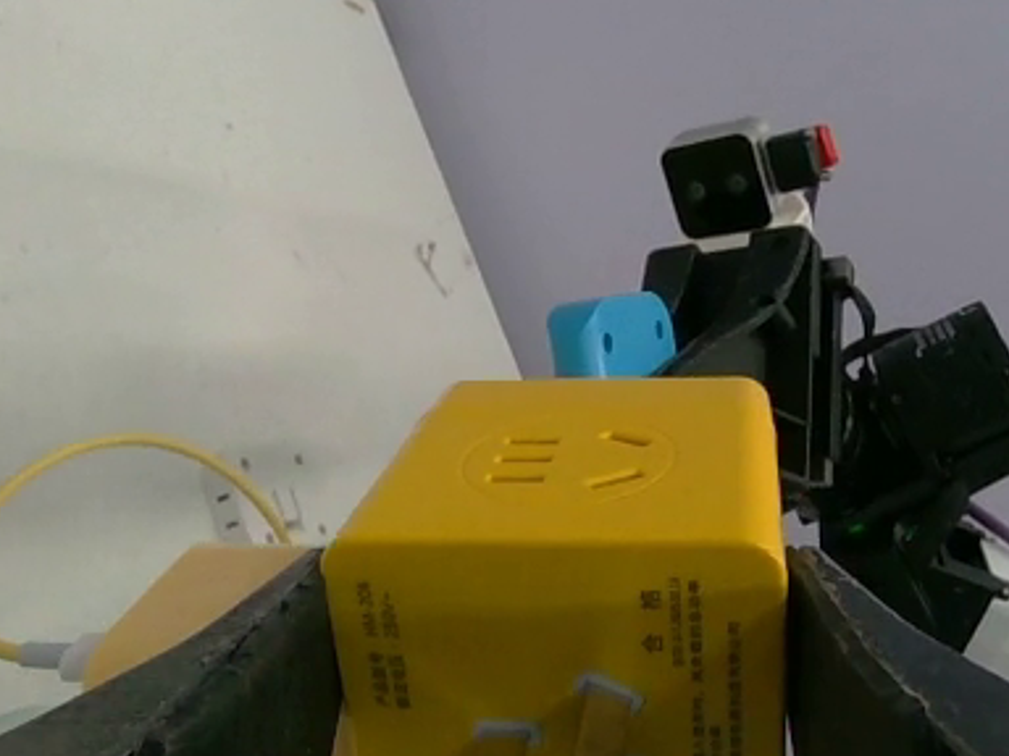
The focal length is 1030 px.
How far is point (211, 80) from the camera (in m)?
0.590
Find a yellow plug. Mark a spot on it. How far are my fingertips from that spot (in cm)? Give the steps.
Where the fingertips would meet: at (569, 558), depth ≈ 14.8 cm
Yellow plug: at (553, 578), depth ≈ 12.5 cm
Ahead = object depth − fingertip depth = 12.5 − 14.8 = -2.3 cm
Right of the fingertips ≈ -0.1 cm
Down from the fingertips ≈ -0.1 cm
Distance = √(ahead² + right² + down²) = √((-2.3)² + (-0.1)² + (-0.1)²) = 2.3 cm
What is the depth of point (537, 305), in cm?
91.0
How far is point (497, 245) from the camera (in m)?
0.918
